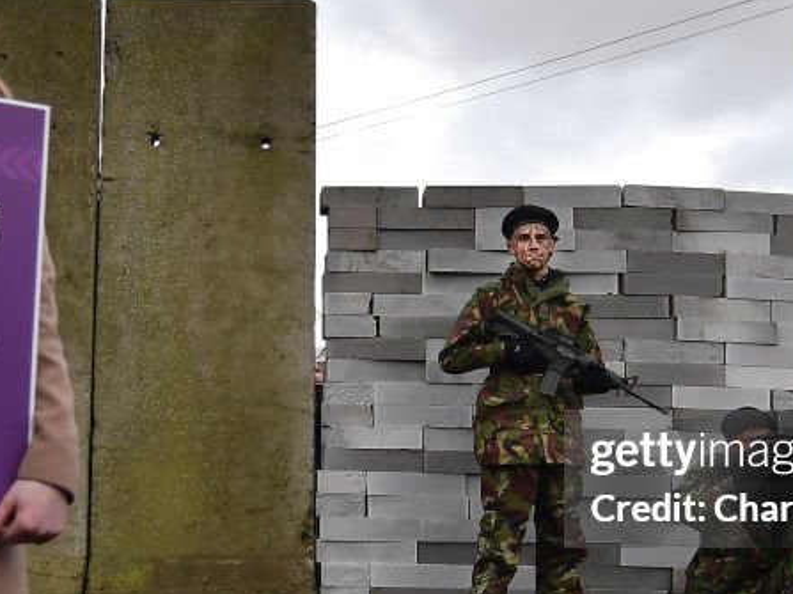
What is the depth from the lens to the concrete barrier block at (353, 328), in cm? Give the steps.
Edges: (323, 327), (377, 327)
Physical size parallel to the image plane ≈ 23.4 cm
Size in the image = 377 - 323 = 54 px
Focal length ≈ 1140 px
Depth = focal length × physical size / size in the image = 1140 × 23.4 / 54 = 494.0 cm
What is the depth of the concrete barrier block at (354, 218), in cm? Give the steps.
Edges: (324, 217), (377, 217)
Physical size parallel to the image plane ≈ 23.2 cm
Size in the image = 377 - 324 = 53 px
Depth = focal length × physical size / size in the image = 1140 × 23.2 / 53 = 499.0 cm
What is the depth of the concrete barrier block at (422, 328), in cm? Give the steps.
Edges: (379, 325), (454, 325)
Physical size parallel to the image plane ≈ 32.6 cm
Size in the image = 454 - 379 = 75 px
Depth = focal length × physical size / size in the image = 1140 × 32.6 / 75 = 495.5 cm
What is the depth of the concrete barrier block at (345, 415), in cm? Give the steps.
Edges: (322, 415), (373, 415)
Physical size parallel to the image plane ≈ 21.8 cm
Size in the image = 373 - 322 = 51 px
Depth = focal length × physical size / size in the image = 1140 × 21.8 / 51 = 487.3 cm
